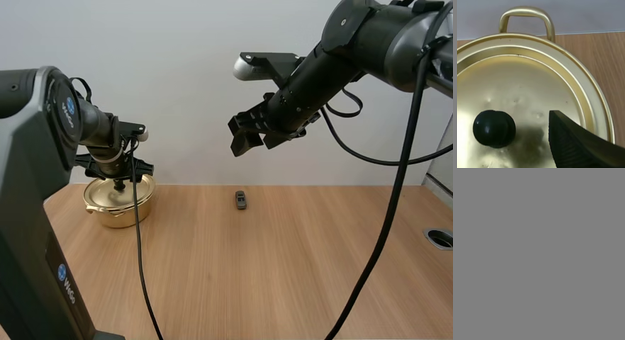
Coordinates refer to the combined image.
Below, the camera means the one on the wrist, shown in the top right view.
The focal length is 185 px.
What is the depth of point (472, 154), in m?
0.14
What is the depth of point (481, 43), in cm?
17.3
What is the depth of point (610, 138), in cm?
13.0
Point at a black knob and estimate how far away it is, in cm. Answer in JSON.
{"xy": [494, 128], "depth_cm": 11.9}
